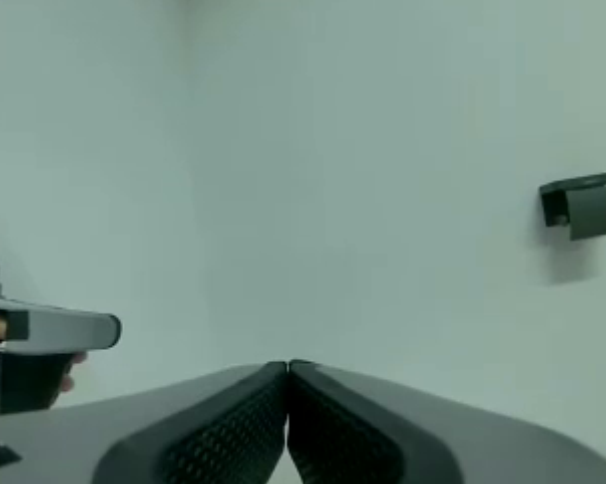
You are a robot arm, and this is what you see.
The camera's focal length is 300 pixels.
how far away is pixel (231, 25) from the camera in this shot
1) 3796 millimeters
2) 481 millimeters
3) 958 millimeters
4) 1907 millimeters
3
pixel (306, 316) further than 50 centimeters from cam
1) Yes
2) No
1
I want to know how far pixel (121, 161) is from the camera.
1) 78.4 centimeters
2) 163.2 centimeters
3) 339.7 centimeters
1
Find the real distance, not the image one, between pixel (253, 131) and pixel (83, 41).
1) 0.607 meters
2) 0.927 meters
1
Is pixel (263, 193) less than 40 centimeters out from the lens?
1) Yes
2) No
2
